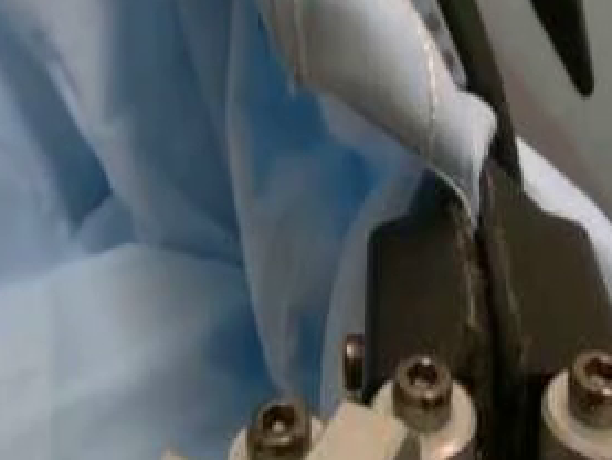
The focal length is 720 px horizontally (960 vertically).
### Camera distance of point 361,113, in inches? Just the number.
4.8

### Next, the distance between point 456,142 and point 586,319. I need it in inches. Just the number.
1.3

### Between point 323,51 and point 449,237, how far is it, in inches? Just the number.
1.2

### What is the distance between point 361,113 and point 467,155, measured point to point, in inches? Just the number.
0.7

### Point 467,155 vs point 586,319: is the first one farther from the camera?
yes

